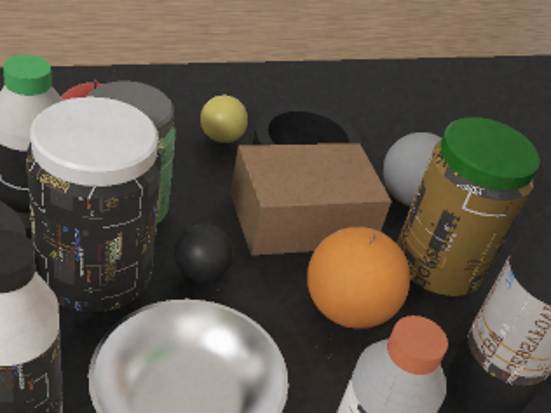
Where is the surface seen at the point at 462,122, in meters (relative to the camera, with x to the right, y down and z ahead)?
(0.139, -0.062, 0.541)

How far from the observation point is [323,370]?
50.7cm

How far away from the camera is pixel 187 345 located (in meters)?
0.494

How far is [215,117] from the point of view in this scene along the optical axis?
2.149 ft

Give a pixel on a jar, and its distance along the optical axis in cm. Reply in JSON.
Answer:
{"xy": [93, 201], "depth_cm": 44.0}

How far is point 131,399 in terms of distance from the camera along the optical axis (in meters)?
0.459

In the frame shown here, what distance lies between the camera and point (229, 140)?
0.669 m

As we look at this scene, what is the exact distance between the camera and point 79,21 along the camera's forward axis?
2.905 ft

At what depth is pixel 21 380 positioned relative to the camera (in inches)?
15.12

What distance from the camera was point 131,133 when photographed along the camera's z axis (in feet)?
1.506

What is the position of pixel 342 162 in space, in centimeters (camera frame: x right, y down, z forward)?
(5.5, -3.6, 60.4)

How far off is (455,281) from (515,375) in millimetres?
110

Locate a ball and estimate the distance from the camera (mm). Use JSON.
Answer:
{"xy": [224, 119], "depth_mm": 654}
